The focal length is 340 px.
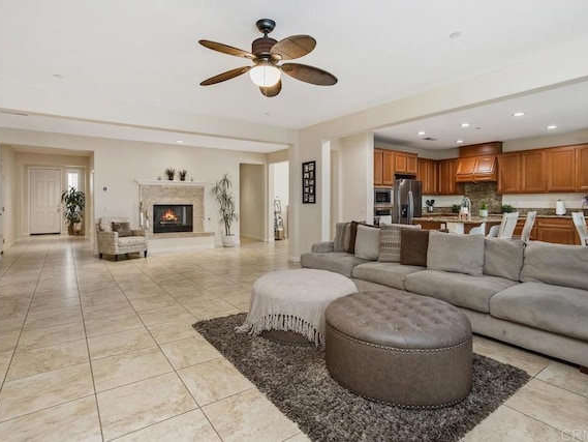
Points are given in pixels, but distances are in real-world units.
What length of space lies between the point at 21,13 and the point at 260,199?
783 centimetres

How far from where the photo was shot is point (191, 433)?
1.66m

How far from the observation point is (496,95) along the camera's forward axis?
3.70 metres

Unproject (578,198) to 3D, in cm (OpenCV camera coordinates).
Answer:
(573, -46, 699)

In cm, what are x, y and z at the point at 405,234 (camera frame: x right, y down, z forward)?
(126, 15, 386)

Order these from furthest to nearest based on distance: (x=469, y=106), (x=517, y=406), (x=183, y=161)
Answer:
(x=183, y=161) > (x=469, y=106) > (x=517, y=406)

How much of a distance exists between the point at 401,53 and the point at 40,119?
19.8ft

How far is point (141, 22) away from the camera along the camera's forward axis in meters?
2.67

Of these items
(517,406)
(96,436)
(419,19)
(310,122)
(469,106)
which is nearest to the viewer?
(96,436)

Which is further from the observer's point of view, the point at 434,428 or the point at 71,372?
the point at 71,372

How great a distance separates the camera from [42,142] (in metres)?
6.88

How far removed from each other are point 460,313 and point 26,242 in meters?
10.9

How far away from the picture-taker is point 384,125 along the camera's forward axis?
496cm

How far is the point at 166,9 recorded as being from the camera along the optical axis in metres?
2.50

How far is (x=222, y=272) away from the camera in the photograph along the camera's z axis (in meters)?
5.51

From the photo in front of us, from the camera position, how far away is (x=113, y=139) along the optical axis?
7.60 m

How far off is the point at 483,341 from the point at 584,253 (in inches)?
41.8

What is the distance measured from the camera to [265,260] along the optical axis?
6814mm

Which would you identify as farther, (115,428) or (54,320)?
(54,320)

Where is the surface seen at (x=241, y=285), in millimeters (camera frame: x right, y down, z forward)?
(-739, 892, 4687)

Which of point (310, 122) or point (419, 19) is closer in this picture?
point (419, 19)

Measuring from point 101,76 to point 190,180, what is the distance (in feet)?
16.3

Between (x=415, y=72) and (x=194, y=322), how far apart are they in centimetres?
351
